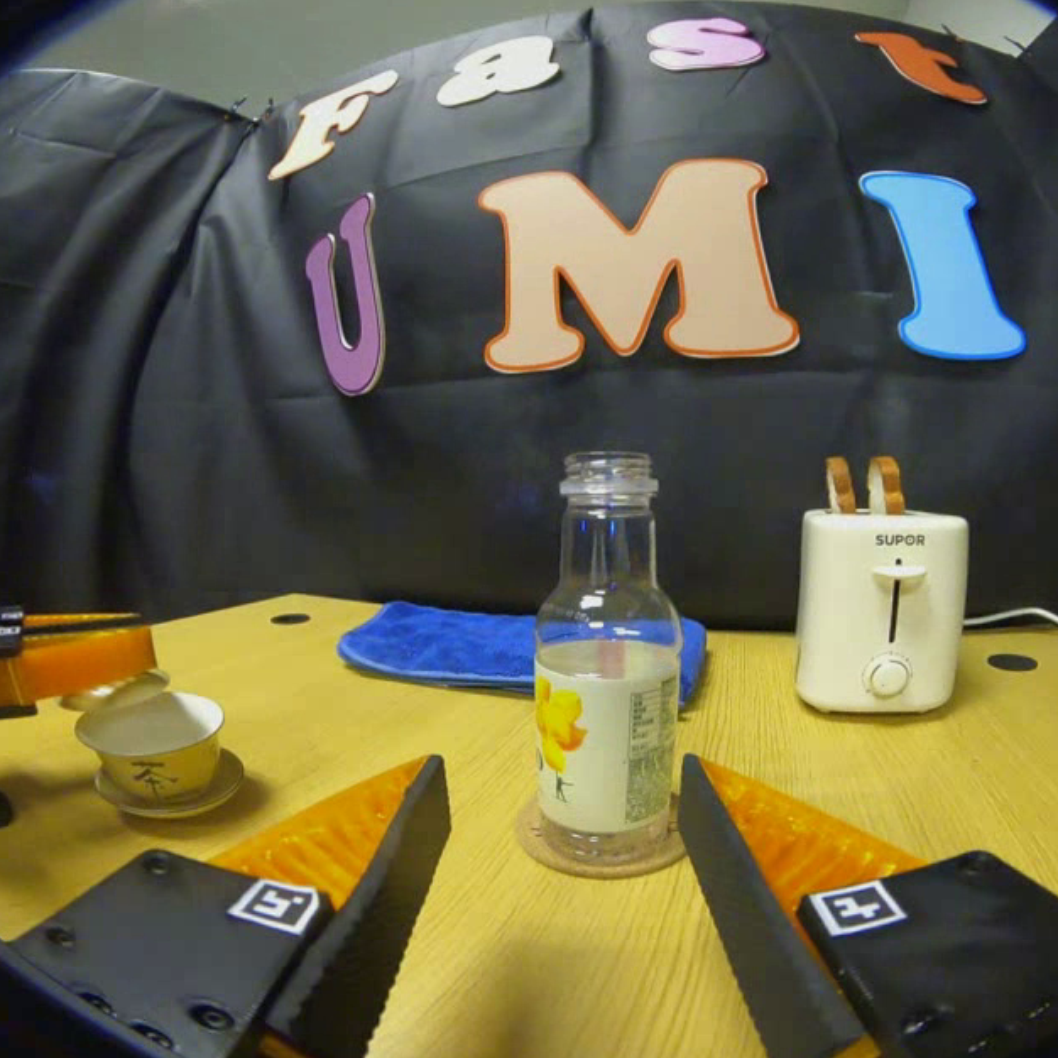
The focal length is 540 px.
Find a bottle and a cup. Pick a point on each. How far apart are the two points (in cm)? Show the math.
Bottle: at (610, 624), depth ≈ 18.7 cm
Cup: at (151, 737), depth ≈ 18.0 cm
Gap in the image plane ≈ 23.2 cm
Depth gap = 18.7 − 18.0 = 0.7 cm
Total distance = √(gap in the image plane² + depth gap²) = √(23.2² + 0.7²) = 23.2 cm
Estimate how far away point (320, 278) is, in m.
0.707
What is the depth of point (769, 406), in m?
0.553
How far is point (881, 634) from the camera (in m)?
0.330
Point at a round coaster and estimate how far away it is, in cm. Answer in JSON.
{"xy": [663, 861], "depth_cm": 19.5}
